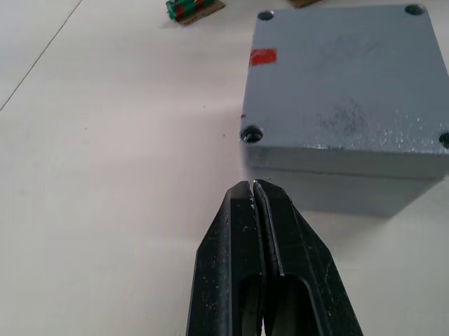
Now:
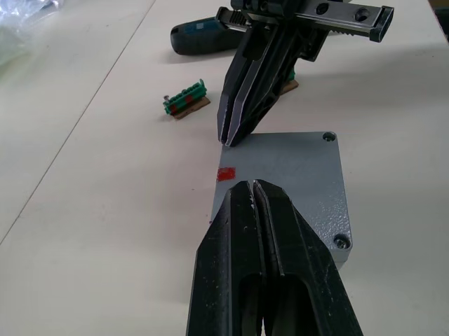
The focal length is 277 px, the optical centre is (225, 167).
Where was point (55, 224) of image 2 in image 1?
[30, 147]
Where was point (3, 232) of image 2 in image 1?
out of view
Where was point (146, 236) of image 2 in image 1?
[146, 159]
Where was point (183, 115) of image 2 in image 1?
[192, 20]
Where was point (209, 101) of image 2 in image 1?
[223, 5]
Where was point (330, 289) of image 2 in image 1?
on the gripper
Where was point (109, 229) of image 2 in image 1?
[99, 153]
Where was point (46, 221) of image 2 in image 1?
[19, 144]
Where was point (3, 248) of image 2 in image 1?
out of view
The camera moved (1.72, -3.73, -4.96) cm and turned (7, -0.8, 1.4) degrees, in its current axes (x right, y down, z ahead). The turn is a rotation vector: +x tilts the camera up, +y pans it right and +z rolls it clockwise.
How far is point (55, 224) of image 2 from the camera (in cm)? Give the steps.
Same point in image 1: (30, 147)
Lens distortion: small
With the camera's turn undone = (30, 147) rotated by (-7, 0.8, -1.4) degrees = (36, 186)
Parallax in y = 186 - 224 = -38 px
Pixels from centre = 186 - 167 = 19 px
Depth = (focal length * move down - pixels from centre * move ahead) / parallax = (277 * (-3.73) - 19 * (-4.96)) / (-38) = (-1033.21 - (-94.24)) / (-38) = -938.97 / (-38) = 24.7 cm
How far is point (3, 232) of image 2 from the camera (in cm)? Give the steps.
Same point in image 1: out of view, so can't triangulate
Estimated depth ≈ 24.4 cm
